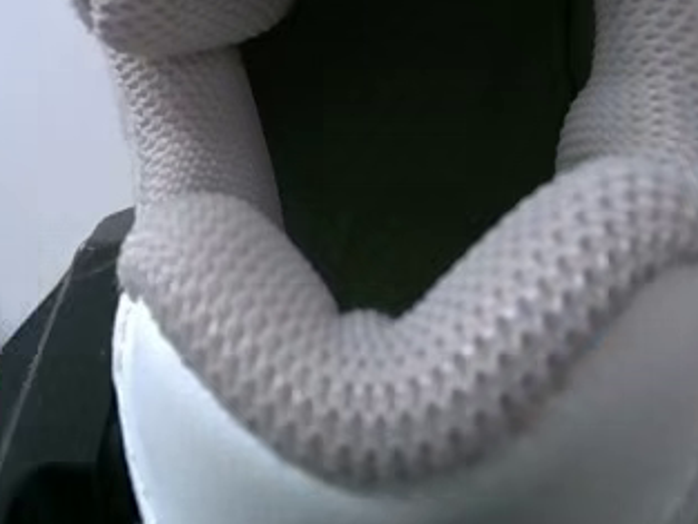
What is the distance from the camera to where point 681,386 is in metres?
0.063

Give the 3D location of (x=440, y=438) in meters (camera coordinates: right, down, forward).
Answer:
(0.006, 0.011, 0.058)

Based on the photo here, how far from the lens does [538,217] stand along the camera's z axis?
0.198 ft

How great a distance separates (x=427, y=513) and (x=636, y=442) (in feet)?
0.052

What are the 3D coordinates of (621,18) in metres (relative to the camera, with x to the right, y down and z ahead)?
(0.020, -0.018, 0.063)

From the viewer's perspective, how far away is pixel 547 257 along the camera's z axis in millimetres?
59

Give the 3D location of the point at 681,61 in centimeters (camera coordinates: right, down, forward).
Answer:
(2.4, -1.4, 6.2)

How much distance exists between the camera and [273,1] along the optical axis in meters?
0.067

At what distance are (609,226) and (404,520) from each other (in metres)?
0.024

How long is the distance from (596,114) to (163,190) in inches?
1.25

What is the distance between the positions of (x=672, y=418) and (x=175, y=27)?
1.80 inches

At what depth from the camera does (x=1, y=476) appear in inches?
2.40

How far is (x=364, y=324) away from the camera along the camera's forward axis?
6.1 centimetres

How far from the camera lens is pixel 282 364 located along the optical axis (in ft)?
0.187

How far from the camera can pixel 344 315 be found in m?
0.062

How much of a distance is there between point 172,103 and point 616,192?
0.106 ft

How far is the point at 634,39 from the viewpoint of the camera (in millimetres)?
62

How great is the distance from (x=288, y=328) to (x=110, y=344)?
0.020 meters
